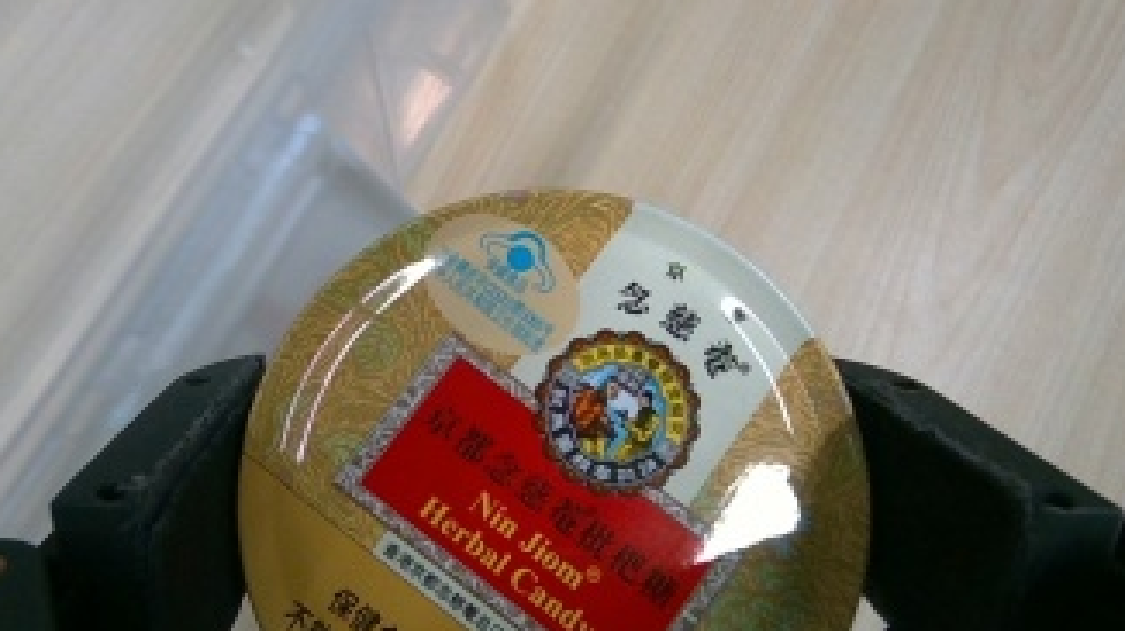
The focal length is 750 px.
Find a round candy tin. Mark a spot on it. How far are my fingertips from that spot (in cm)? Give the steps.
Where the fingertips would meet: at (536, 405), depth ~ 11.4 cm
Round candy tin: at (557, 494), depth ~ 7.9 cm
Ahead = object depth - fingertip depth = 7.9 - 11.4 = -3.5 cm
Right of the fingertips ~ -0.1 cm
Down from the fingertips ~ 0.7 cm
Distance = sqrt(ahead**2 + right**2 + down**2) = sqrt((-3.5)**2 + (-0.1)**2 + 0.7**2) = 3.6 cm
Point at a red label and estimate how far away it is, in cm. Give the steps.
Pixel: (588, 553)
Edge pixels: (407, 419), (670, 620)
Size in pixels = sqrt((670 - 407)**2 + (620 - 419)**2) = 331 px
Real size ~ 3.5 cm
Depth = focal length * real size / size in pixels = 750 * 3.5 / 331 = 7.9 cm
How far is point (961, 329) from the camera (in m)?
0.222
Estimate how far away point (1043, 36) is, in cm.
24.2
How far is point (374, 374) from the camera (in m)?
0.081
